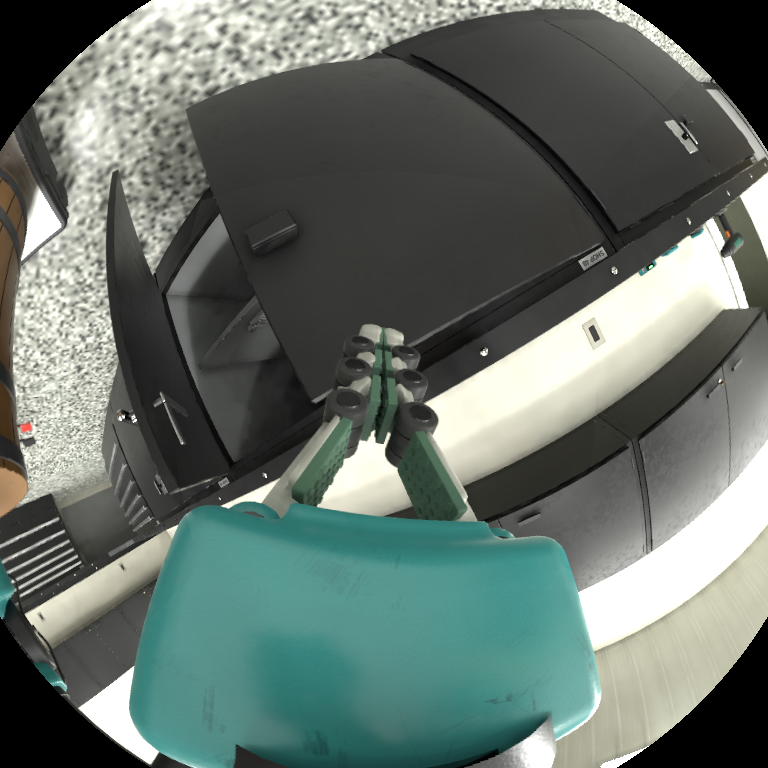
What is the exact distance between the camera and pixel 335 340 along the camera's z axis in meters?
0.240

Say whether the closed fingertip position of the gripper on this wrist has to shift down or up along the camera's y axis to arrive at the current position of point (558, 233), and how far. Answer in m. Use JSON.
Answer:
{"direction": "up", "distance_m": 0.210}

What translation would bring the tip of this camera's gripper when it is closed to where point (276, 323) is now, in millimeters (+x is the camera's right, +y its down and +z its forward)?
(-97, -41, 85)

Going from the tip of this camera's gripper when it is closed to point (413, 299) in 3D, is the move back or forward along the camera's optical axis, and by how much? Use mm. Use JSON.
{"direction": "forward", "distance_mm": 105}

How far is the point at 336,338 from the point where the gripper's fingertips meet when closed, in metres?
0.103

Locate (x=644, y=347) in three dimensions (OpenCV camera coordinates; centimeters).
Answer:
(122.6, -17.2, 84.5)

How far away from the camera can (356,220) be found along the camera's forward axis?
10.08 inches

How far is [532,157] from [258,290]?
52.8cm

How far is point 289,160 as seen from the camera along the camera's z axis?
255mm

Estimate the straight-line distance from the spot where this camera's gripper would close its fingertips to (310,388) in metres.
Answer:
0.105

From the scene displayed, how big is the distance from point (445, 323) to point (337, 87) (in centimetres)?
53.6

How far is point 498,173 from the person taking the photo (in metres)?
0.300

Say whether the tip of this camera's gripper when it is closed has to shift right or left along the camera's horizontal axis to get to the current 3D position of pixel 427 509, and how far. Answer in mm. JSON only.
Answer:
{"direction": "right", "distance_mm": 17}

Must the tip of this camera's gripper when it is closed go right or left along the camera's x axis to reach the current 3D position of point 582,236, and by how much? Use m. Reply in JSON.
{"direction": "right", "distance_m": 0.328}

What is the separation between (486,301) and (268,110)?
49.3 cm

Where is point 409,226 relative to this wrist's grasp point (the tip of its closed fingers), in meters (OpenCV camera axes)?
(0.031, -0.159, 0.115)

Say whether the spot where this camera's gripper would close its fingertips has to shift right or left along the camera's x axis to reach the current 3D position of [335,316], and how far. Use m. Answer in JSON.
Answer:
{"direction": "left", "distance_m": 0.042}

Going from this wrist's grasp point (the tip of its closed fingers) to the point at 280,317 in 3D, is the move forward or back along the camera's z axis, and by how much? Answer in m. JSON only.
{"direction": "forward", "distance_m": 0.086}

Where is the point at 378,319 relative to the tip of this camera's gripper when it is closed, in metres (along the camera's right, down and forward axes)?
(-0.002, -0.045, 0.098)

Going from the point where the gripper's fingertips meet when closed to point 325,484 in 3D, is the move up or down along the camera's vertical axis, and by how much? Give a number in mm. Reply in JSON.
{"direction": "down", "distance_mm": 47}
